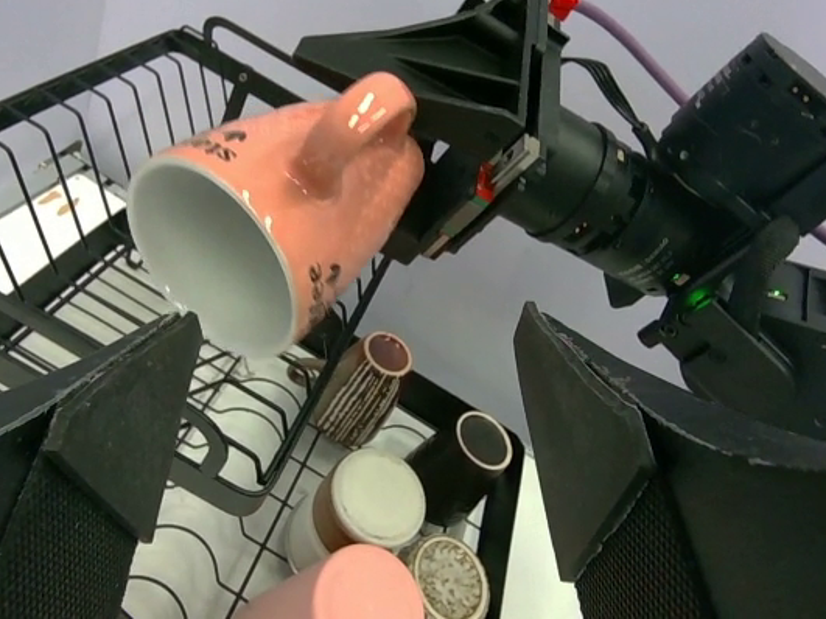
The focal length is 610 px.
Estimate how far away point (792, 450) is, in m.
0.065
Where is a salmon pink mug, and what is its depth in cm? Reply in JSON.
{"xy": [257, 218], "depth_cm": 15.2}
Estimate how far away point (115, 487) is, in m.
0.109
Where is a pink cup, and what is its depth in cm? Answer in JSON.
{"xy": [361, 584], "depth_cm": 29.7}
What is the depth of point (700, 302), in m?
0.250
